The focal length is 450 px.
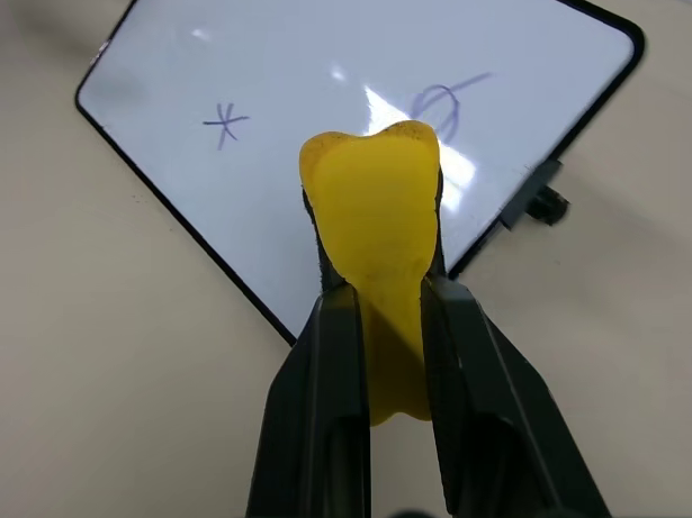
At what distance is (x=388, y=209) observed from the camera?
0.334 feet

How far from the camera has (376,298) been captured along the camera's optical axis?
97mm

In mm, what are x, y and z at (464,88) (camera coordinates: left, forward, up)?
(-46, 172, 67)

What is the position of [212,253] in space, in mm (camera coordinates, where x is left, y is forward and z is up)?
(72, 237, 3)

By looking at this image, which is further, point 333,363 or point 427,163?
point 427,163

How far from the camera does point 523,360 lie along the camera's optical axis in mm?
70

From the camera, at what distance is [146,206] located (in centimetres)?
25.7

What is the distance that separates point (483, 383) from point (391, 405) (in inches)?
1.24

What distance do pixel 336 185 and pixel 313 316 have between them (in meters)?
0.038

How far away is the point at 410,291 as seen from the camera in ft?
0.318

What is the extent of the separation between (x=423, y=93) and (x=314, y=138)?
0.269ft

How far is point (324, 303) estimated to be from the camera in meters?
0.082

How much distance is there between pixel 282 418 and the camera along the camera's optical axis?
6.4cm

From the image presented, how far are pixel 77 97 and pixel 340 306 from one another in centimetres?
31.1

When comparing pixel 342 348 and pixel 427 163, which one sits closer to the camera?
pixel 342 348

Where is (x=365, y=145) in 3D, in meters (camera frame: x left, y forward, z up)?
(-0.005, 0.109, 0.028)

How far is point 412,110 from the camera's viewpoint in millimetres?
179

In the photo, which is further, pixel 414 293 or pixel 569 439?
pixel 414 293

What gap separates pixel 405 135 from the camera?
11.1 centimetres

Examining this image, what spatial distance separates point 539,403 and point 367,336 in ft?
0.128

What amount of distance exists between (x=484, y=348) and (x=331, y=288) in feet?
0.118
